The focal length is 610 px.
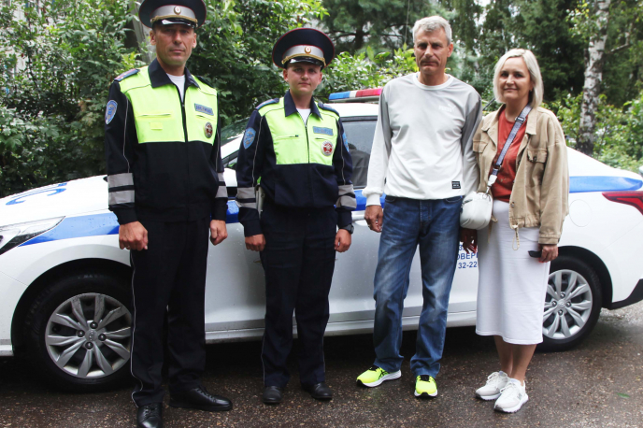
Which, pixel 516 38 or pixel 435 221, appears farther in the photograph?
pixel 516 38

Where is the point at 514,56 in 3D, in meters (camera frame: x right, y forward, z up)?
(0.99, 3.15, 0.81)

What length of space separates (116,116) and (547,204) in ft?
6.96

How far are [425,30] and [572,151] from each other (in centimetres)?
169

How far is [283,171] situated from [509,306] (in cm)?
139

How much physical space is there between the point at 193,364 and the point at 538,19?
1893 cm

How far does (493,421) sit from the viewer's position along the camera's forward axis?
319cm

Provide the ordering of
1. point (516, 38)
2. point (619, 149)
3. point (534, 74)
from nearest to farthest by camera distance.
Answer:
1. point (534, 74)
2. point (619, 149)
3. point (516, 38)

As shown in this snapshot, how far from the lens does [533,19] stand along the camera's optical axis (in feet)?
62.6

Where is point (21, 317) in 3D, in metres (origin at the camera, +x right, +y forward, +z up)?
(-1.58, 3.20, -0.54)

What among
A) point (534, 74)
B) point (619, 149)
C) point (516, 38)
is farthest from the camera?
point (516, 38)

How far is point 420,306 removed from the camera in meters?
3.84

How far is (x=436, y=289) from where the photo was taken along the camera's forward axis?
342cm

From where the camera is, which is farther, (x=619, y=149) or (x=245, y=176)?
(x=619, y=149)

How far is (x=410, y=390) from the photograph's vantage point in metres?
3.55

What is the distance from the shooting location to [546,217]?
122 inches

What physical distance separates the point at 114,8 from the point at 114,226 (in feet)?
11.8

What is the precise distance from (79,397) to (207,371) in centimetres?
76

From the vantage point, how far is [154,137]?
2.84 metres

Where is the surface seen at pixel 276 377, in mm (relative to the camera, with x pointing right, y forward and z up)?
(-250, 3376, -897)

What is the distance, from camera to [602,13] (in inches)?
432

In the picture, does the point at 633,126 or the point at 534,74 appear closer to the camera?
the point at 534,74

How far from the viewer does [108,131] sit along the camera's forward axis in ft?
9.13
